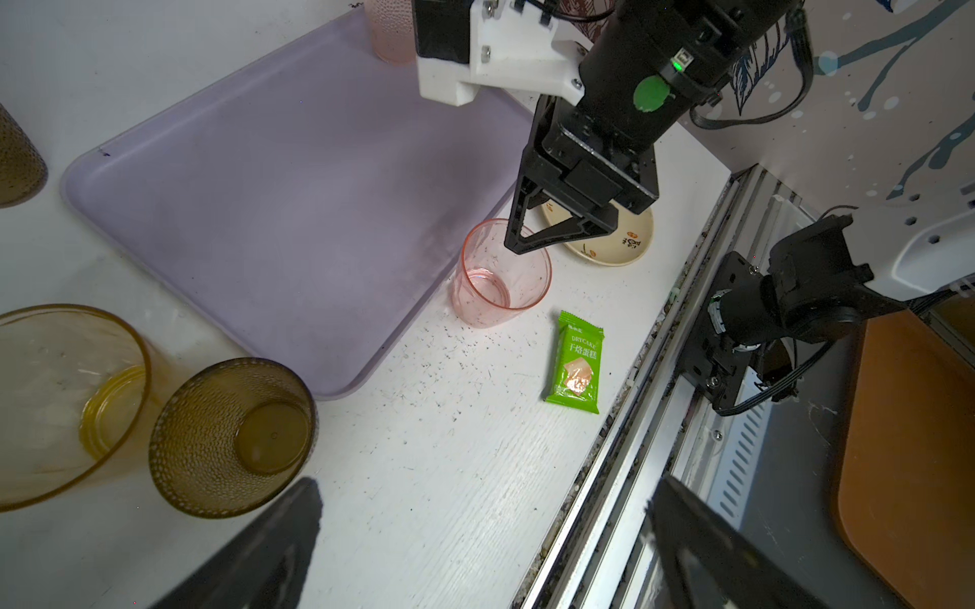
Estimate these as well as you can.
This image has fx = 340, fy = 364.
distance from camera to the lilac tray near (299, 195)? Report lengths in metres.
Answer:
0.312 metres
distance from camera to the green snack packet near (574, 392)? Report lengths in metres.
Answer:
0.313 metres
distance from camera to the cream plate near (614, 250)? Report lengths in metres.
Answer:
0.400 metres
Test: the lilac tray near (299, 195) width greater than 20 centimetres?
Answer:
Yes
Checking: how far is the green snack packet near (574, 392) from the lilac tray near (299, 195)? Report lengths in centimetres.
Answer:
30.0 centimetres
